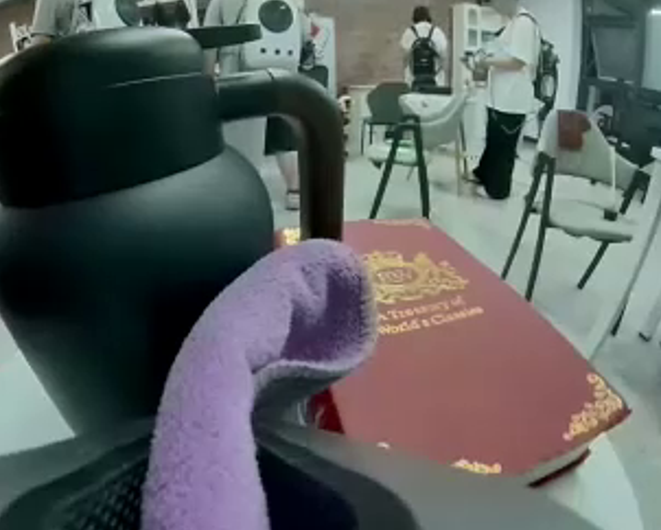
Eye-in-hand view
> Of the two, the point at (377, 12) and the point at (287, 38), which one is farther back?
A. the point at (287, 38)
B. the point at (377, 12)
B
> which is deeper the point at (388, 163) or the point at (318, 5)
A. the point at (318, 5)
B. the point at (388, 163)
A
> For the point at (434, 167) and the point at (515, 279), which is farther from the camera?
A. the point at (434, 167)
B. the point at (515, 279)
A
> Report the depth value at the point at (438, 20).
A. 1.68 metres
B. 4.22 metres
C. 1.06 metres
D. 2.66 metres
B
